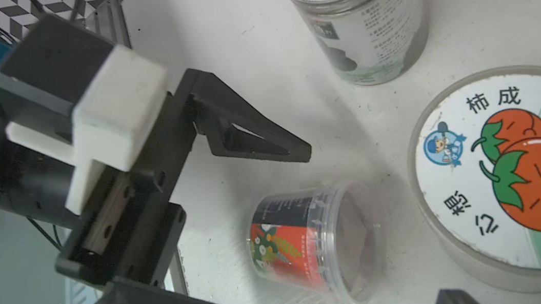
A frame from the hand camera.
Find the distance between the foil-topped cup and the camera. Roughly is fine. Answer: Maybe 196 millimetres.
how long the foil-topped cup in real life
Roughly is fine. Answer: close to 84 millimetres
